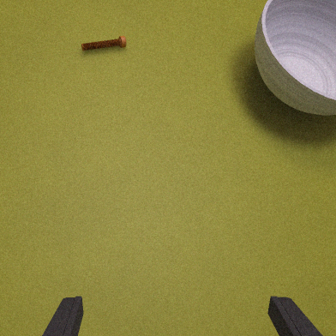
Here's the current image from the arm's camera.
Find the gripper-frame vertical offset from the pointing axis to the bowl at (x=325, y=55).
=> up 9.6cm
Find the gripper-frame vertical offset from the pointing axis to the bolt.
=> up 10.3cm
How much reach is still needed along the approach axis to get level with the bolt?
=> approximately 21.6cm
